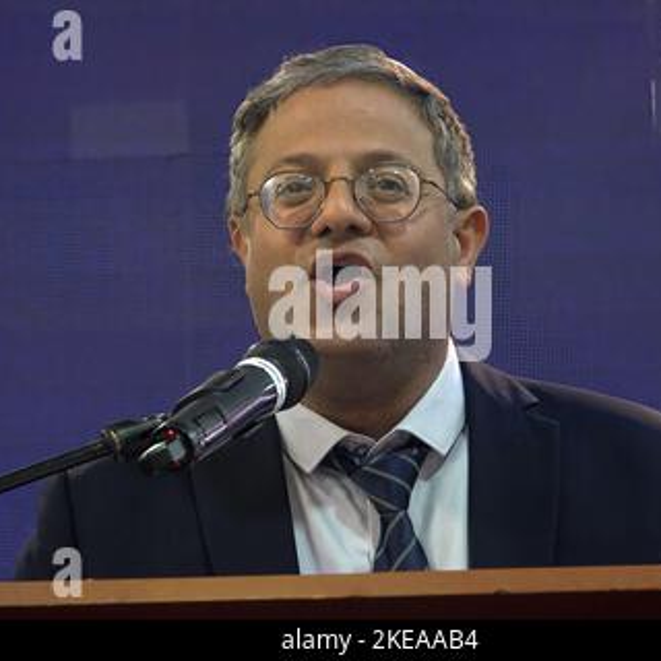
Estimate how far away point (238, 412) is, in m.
2.520
